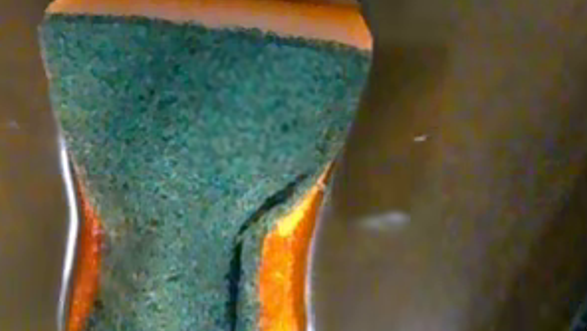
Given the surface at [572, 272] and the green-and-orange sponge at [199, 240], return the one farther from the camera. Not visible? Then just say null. The surface at [572, 272].
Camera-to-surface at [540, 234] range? 14.8 cm.
